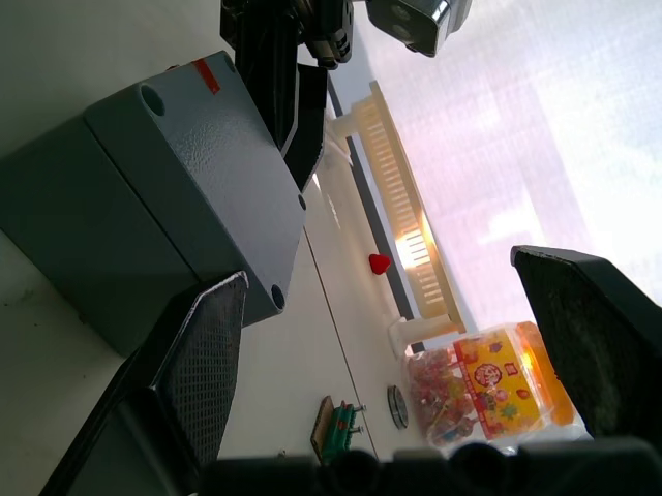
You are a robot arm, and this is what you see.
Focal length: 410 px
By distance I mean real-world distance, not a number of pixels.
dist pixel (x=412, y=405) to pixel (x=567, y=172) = 479 mm
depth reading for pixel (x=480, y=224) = 708 mm
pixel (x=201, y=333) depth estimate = 73 mm
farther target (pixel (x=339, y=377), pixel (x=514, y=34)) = Pixel (x=514, y=34)
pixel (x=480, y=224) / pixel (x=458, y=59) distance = 293 mm
